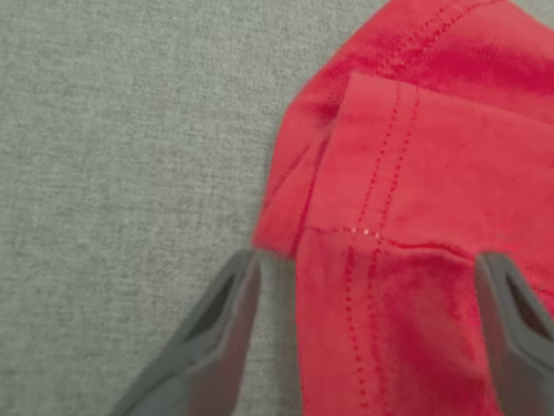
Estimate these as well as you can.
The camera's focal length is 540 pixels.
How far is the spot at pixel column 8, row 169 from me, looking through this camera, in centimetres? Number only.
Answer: 12.7
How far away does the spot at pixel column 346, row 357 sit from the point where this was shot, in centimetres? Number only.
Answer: 10.6
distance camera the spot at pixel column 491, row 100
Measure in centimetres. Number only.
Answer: 15.3
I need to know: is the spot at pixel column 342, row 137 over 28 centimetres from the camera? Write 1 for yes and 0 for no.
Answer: 0
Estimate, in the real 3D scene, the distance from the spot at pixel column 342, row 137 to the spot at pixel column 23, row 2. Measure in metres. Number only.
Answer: 0.096
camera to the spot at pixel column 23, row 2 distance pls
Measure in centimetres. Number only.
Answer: 15.5
